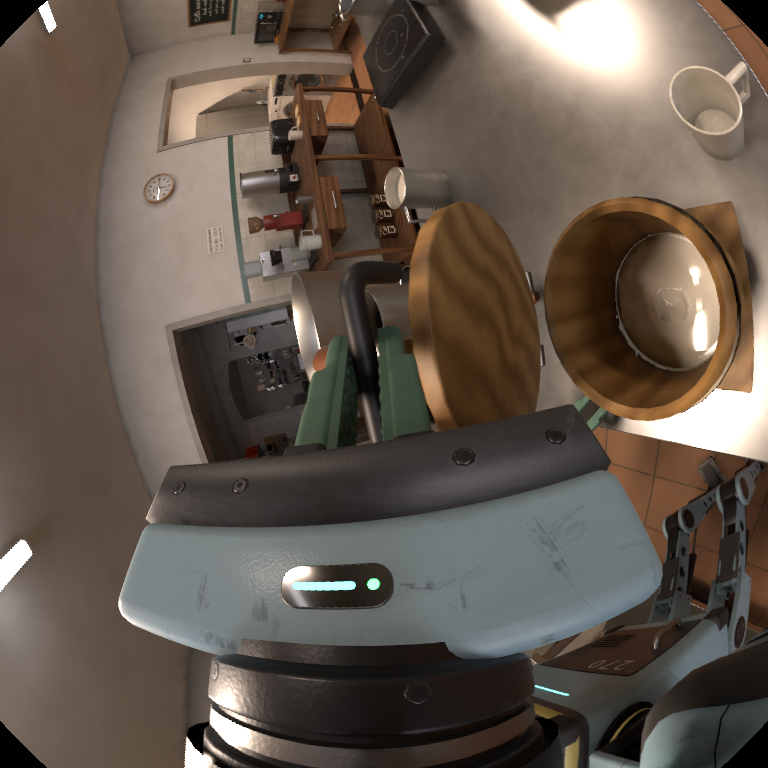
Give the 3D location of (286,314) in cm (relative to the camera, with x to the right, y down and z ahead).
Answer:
(-160.0, -114.0, 479.5)

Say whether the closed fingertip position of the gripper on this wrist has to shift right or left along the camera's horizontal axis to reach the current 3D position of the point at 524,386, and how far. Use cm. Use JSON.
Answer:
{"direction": "right", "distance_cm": 12.9}

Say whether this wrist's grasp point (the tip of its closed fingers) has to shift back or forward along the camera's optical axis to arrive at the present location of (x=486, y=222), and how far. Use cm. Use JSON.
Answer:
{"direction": "forward", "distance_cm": 6.0}

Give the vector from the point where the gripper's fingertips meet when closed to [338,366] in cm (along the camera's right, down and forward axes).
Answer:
(-1.1, 1.1, -2.8)

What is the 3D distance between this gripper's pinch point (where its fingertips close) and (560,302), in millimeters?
252

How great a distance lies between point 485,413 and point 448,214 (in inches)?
5.06

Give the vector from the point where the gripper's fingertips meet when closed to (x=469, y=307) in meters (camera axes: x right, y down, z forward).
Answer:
(0.060, -0.029, 0.027)

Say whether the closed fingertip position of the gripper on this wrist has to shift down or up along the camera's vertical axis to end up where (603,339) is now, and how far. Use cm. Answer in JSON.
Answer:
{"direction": "up", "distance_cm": 4.0}

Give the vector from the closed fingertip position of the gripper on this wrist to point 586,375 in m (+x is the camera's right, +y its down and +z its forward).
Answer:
(0.220, 0.009, 0.124)

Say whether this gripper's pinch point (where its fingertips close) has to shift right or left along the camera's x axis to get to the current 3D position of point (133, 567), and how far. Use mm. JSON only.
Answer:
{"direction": "left", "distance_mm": 50}

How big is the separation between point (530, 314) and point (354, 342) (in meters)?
0.22

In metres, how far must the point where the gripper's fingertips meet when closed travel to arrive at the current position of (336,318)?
0.29

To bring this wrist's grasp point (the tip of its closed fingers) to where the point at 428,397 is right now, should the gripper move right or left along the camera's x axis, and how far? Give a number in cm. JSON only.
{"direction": "right", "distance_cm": 3.2}

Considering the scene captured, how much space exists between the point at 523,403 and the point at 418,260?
0.16 m

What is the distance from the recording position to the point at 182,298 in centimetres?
201.4

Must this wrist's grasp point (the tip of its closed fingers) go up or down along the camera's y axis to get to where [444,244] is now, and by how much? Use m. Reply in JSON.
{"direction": "up", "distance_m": 0.062}

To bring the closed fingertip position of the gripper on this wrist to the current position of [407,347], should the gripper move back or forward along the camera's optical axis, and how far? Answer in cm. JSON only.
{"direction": "forward", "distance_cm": 5.8}

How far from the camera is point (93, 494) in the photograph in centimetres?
120.2

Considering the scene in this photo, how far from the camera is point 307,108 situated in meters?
1.60

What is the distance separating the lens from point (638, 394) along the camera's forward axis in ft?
0.82
